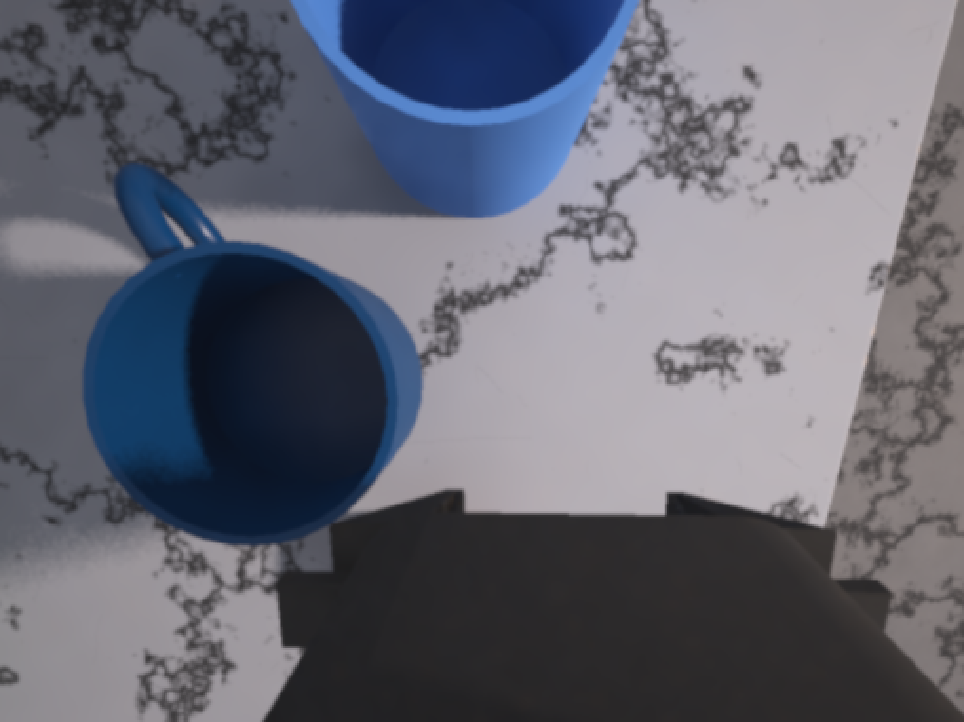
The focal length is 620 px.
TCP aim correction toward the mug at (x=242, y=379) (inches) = 4.8 to the left, 0.8 up
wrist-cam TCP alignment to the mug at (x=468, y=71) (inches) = 1.3 to the left, 5.2 up
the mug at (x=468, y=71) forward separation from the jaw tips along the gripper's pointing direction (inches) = 3.9
